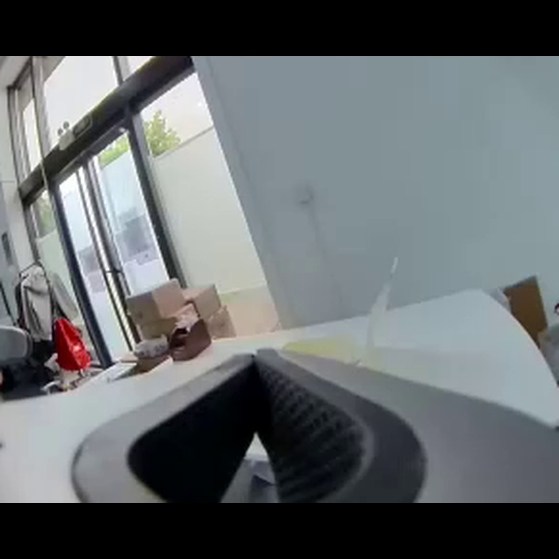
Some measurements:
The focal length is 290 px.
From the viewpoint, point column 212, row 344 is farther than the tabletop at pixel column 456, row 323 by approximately 48 cm.
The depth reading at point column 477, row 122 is 109 cm.
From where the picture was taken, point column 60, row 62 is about 234 cm away.
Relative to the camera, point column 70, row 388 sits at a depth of 265 cm.
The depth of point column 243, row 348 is 110 cm.
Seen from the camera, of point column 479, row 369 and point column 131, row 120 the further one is point column 131, row 120.
